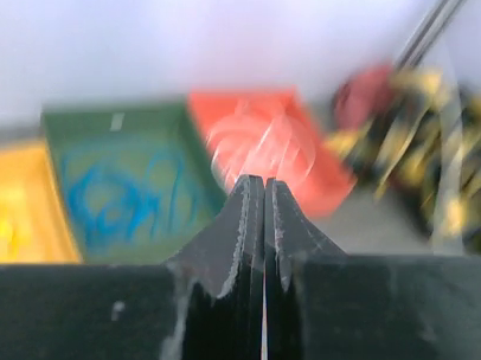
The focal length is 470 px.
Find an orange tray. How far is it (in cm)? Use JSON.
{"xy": [263, 134], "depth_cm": 73.8}
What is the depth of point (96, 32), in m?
0.54
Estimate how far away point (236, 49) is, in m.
0.66
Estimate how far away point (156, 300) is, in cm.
3.2
